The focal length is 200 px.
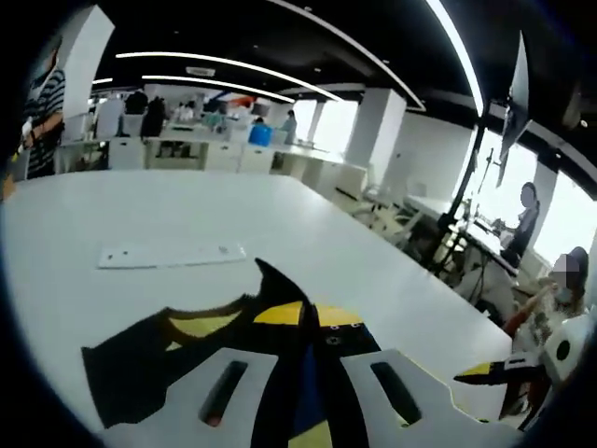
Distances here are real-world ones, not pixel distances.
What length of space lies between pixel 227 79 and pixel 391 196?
5571 millimetres

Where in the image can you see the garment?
(159,359)

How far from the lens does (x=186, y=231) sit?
358 millimetres

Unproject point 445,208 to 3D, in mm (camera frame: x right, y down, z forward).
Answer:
(1630, -141, 1919)

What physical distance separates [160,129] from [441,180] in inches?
182.97

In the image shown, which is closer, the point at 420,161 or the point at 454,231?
the point at 454,231

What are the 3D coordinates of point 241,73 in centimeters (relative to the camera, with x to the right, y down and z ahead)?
(-190.5, -425.3, 432.1)

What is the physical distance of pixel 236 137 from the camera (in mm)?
1996

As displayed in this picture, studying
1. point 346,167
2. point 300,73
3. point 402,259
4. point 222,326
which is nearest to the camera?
point 222,326

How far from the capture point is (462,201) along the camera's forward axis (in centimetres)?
56.0

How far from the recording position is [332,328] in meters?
0.085

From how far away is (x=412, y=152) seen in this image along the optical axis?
3764mm

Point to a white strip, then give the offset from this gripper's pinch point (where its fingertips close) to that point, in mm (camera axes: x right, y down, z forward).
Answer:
[173,254], offset (-233, 9, 165)

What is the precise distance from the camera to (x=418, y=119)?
3571 mm

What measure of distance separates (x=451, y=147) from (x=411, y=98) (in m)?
1.328

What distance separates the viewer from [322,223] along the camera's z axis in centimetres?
58.5

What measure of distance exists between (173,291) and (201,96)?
636.6 centimetres

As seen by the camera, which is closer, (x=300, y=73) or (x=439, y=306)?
(x=439, y=306)

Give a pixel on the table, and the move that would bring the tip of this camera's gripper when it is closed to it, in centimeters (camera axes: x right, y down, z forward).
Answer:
(187, 205), offset (-31.4, -8.9, 32.9)

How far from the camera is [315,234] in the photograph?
20.09 inches
